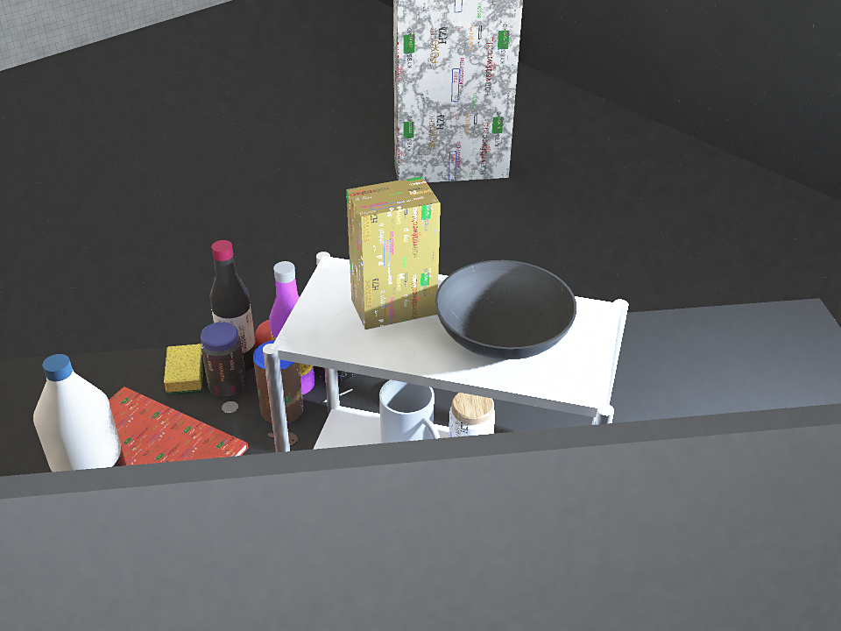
Going straight from the jar at pixel column 222, row 358 to the spot at column 795, row 80 covers 2.53 m.
The actual distance between the spot at column 358, row 433 and the bowl at pixel column 505, row 308 is close to 0.35 m.
The picture puts the bowl at pixel column 505, row 308 at a depth of 1.19 m.
Comparing how far the bottle at pixel column 232, row 299 and the box at pixel column 393, row 251 are from the camera, the farther is the bottle.
The estimated distance from the spot at column 298, row 388 to the bottle at pixel column 232, row 299 is 0.17 m.
